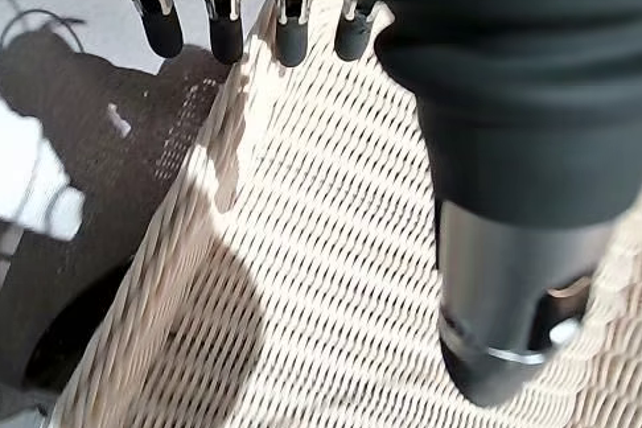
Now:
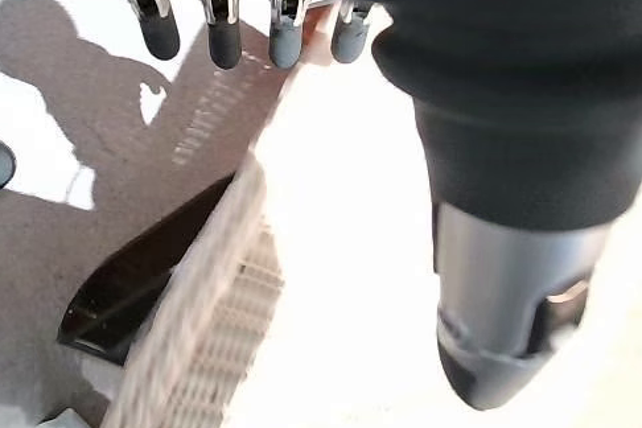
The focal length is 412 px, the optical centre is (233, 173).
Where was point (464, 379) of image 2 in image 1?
on the gripper
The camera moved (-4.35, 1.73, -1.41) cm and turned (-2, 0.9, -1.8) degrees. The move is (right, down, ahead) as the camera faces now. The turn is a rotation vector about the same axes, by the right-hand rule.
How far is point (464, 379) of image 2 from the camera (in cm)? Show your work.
Same point in image 1: it moves with the camera, so can't triangulate
Depth ≈ 8.3 cm
